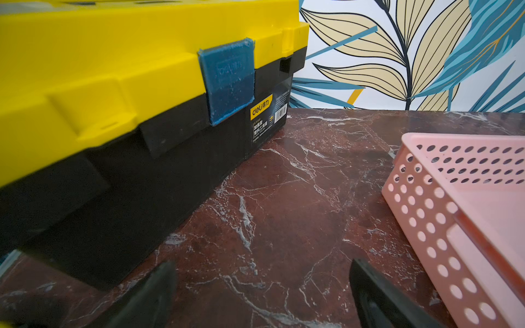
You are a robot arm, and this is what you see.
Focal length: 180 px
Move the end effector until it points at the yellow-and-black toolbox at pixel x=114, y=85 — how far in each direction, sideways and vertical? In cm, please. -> left by 8 and up by 8
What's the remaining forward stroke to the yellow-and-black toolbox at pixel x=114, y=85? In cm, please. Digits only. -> 4
